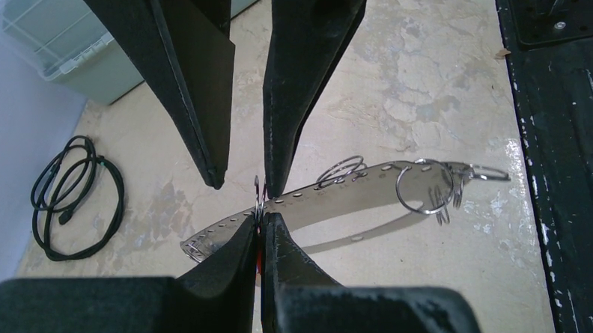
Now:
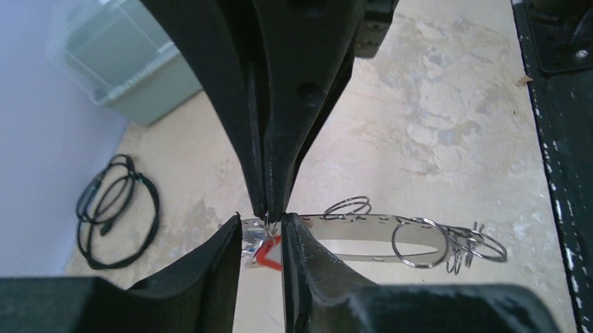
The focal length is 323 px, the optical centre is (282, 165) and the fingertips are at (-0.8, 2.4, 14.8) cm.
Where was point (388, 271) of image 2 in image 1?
[367, 251]
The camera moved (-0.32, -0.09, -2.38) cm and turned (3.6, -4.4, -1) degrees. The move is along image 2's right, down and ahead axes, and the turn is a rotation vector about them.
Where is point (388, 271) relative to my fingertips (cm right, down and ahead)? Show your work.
Same point in image 1: (367, 251)
Lens distortion: small
Corrected for the turn = (367, 251) rotated by (-3.6, 4.4, 1) degrees = (394, 277)
Disparity in x = 394 - 388 = 6 px, too small to triangulate
Depth ≈ 34.5 cm
Right of the camera = (x - centre x) × depth / focal length = (388 - 282) × 34.5 / 323 = 11.3 cm
Down from the camera = (y - centre y) × depth / focal length = (271 - 165) × 34.5 / 323 = 11.3 cm
From the fingertips = (right, down, depth) - fingertips = (11.3, 11.3, 34.5) - (-0.8, 2.4, 14.8) = (12.1, 8.9, 19.7) cm
Between the fingers? no
